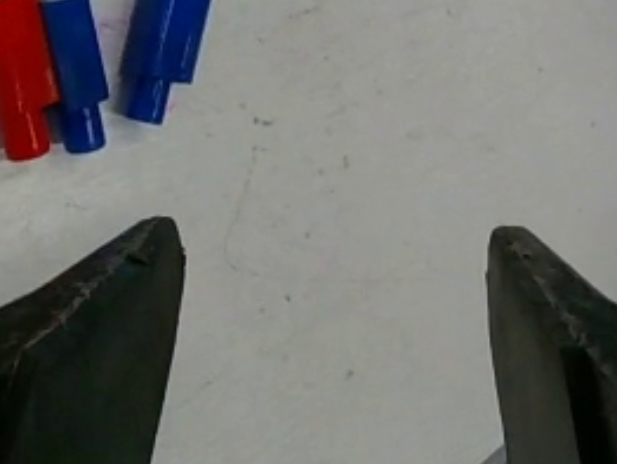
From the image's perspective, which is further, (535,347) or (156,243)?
(156,243)

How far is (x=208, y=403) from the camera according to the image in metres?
0.252

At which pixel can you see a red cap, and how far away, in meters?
[1,50], 0.180 meters

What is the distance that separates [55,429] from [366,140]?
18.3 cm

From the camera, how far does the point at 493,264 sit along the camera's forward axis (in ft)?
0.454

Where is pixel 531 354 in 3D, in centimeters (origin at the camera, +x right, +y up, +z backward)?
(2.6, -1.4, -10.8)

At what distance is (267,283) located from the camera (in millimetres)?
257

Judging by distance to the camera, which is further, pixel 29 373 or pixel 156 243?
pixel 156 243

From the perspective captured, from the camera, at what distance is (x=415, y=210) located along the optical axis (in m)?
0.291

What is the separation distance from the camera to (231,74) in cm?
23.3

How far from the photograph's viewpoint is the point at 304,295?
0.875ft

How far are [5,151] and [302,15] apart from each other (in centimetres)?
9.0

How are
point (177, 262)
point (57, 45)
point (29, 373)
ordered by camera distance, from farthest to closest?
point (57, 45)
point (177, 262)
point (29, 373)

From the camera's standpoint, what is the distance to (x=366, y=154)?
271 millimetres

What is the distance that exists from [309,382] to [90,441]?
169 mm

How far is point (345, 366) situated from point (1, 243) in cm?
11.8

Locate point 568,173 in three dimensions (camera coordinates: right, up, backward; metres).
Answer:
(0.099, 0.022, -0.345)

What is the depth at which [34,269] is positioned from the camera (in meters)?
0.210
